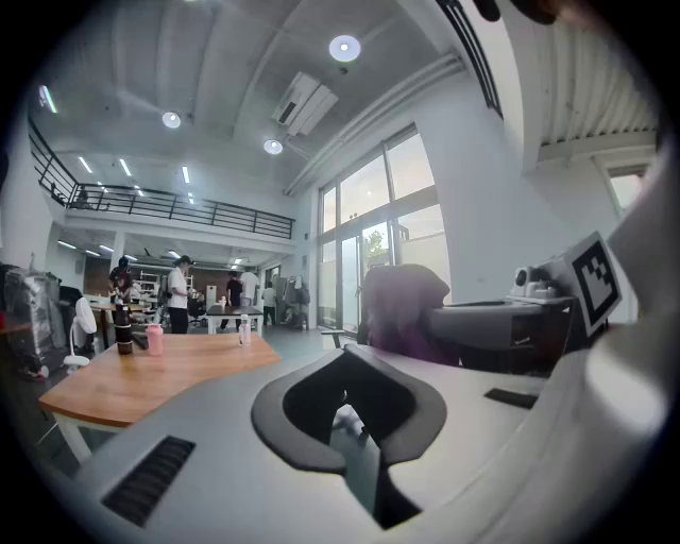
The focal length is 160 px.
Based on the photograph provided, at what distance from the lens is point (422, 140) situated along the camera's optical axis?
198.6 centimetres

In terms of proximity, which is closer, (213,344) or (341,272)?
(213,344)

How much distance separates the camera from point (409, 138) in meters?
2.568

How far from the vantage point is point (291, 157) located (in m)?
4.483

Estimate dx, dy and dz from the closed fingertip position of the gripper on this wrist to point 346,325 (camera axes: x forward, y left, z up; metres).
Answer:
(3.386, -0.109, -1.250)

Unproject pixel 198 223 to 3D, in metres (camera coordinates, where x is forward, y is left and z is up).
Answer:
(3.237, 3.693, 1.143)

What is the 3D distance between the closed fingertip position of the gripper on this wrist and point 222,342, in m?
1.171

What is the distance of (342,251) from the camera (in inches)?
146.94

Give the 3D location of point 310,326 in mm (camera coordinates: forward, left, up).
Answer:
(4059, 818, -1557)

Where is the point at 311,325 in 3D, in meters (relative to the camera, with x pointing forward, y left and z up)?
(4.087, 0.794, -1.536)

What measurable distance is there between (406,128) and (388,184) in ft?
4.433

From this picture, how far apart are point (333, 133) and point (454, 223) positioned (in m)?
4.004

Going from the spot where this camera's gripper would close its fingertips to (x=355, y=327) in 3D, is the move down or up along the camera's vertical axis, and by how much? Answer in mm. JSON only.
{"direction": "down", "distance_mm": 1231}

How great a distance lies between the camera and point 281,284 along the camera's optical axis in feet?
16.631

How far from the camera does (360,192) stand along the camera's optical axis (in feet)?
11.447

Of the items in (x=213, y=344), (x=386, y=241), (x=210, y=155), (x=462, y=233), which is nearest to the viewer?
(x=213, y=344)

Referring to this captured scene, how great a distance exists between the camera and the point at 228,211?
396.5cm

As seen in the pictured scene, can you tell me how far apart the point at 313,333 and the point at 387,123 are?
491.7cm

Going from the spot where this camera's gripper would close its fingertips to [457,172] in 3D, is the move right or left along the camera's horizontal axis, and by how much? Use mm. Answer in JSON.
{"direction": "right", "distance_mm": 1504}

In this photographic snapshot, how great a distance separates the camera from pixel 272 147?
11.036 ft

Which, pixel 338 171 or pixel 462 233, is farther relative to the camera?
pixel 338 171

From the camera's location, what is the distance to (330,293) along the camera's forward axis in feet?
13.013

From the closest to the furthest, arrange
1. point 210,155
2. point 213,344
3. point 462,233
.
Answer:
point 213,344, point 462,233, point 210,155

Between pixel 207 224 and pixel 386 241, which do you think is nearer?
pixel 386 241

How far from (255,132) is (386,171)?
402.6 centimetres

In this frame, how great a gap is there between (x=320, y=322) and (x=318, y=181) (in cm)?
406.8

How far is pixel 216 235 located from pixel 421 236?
4781 millimetres
